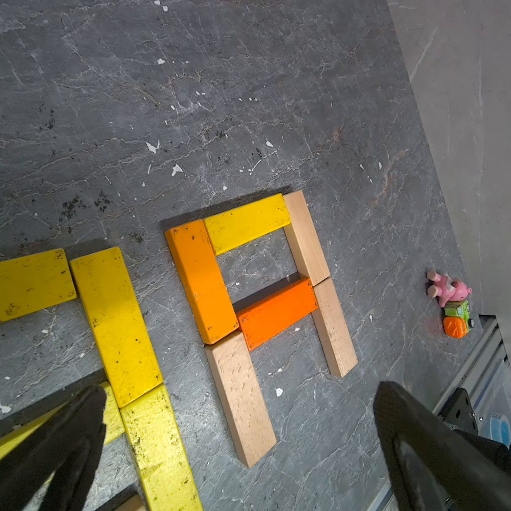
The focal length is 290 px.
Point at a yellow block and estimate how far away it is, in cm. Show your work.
Pixel: (158, 437)
Edges: (135, 461), (183, 446)
Apparent size = √((183 − 135)² + (461 − 446)²) = 50 px
Real size ≈ 3.0 cm
Distance from the camera = focal length × real size ÷ apparent size = 290 × 3.0 ÷ 50 = 17.4 cm
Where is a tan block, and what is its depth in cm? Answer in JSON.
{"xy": [241, 397], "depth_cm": 22.0}
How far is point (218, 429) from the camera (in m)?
0.220
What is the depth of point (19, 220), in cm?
17.3
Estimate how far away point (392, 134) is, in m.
0.451
